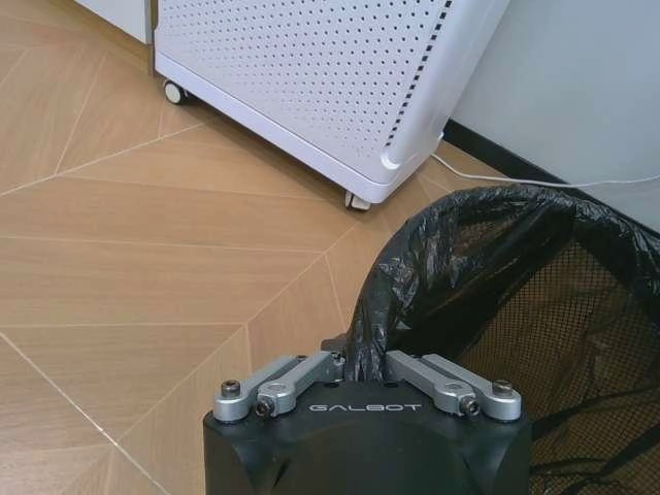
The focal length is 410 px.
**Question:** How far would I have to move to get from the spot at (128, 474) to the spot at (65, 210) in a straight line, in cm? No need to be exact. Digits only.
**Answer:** 39

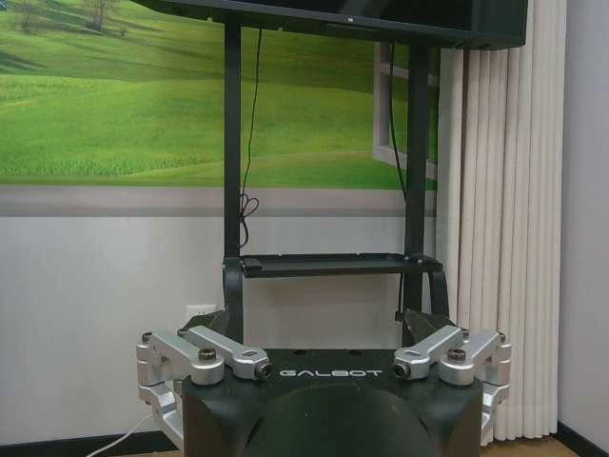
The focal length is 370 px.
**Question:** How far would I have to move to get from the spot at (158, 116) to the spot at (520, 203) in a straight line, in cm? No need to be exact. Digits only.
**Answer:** 105

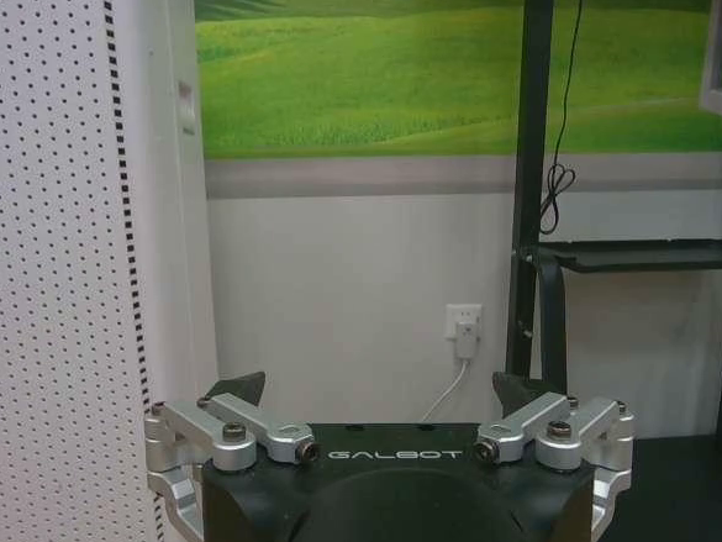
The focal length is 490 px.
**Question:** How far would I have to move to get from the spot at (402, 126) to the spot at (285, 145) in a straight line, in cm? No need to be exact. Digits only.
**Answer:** 25

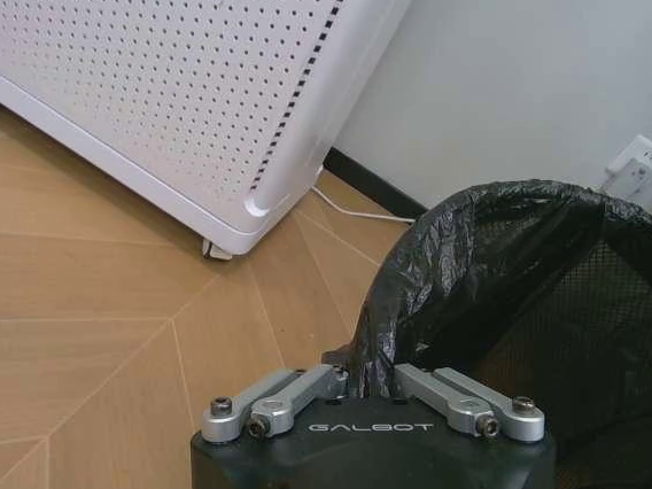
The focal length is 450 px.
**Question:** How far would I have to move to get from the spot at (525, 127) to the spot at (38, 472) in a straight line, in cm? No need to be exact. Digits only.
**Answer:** 95

